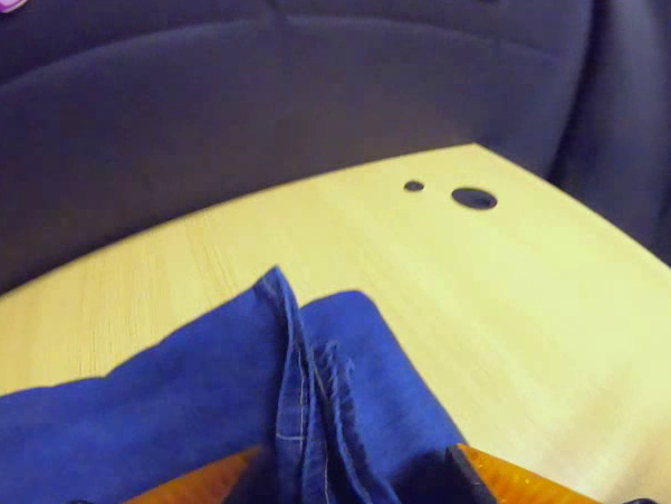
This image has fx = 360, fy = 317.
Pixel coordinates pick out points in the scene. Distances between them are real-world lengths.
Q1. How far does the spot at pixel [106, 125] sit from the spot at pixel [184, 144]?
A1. Roughly 0.070m

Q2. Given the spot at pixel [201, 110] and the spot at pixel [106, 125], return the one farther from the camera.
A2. The spot at pixel [201, 110]

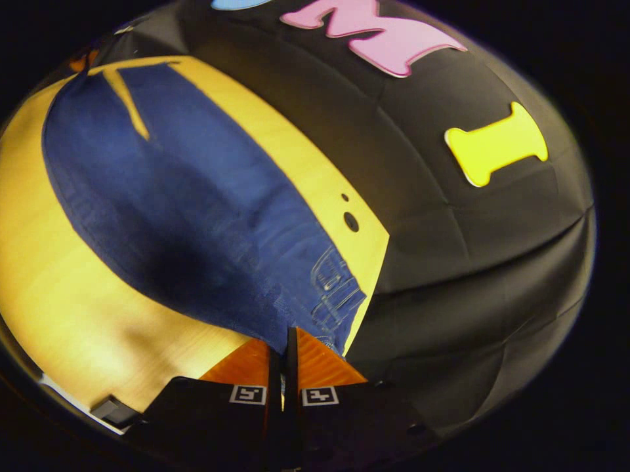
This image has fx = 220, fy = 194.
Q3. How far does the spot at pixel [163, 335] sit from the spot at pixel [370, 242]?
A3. Roughly 0.467m

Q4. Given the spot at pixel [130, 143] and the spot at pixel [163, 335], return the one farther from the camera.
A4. The spot at pixel [130, 143]

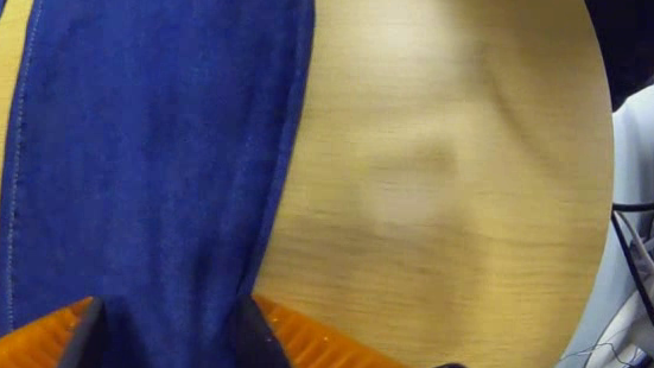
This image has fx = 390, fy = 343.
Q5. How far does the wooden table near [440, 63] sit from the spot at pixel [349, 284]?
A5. Roughly 0.100m

